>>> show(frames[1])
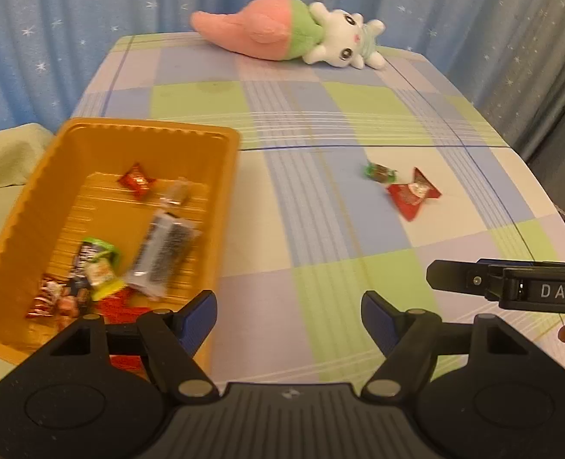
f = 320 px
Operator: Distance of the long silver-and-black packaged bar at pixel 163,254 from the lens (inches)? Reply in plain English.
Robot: 10.9in.
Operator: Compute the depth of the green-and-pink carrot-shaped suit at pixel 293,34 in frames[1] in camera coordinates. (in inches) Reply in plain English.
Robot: It's 19.1in away.
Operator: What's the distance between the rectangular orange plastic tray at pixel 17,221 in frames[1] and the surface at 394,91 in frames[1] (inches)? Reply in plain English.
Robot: Looks like 25.2in.
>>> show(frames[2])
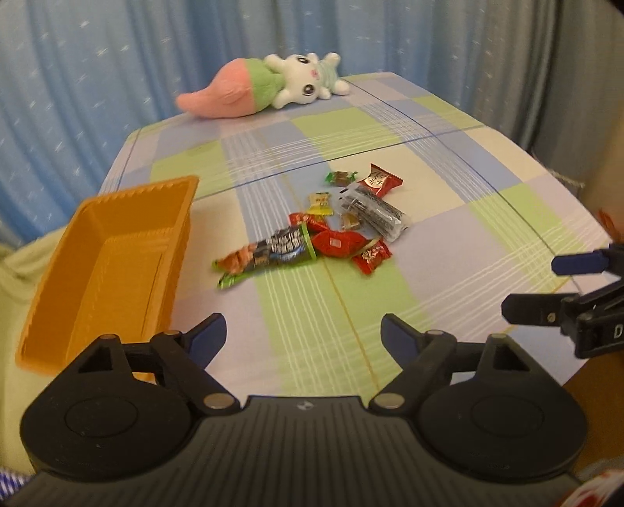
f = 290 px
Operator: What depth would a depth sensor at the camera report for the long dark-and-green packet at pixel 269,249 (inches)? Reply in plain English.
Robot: It's 12.0in away.
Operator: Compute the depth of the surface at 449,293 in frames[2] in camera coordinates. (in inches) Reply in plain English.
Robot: The camera is 10.8in from the surface at 449,293 in frames[2].
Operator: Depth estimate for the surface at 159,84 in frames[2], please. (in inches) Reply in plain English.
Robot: Roughly 25.7in from the viewpoint.
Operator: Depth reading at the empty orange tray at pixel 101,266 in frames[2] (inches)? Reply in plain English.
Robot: 13.7in, roughly.
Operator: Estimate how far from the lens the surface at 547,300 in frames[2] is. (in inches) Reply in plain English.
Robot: It's roughly 4.6in from the lens.
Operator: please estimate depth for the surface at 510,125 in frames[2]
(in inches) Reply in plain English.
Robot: It's 41.3in away.
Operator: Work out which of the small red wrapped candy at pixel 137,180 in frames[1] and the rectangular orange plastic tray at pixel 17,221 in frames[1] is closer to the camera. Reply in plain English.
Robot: It's the rectangular orange plastic tray.
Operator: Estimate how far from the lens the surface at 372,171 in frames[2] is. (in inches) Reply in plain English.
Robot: Approximately 14.6in.
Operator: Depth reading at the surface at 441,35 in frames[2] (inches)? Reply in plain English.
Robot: 28.9in.
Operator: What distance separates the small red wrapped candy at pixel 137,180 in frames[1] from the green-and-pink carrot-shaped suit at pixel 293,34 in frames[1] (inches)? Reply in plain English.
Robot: Somewhere around 14.7in.
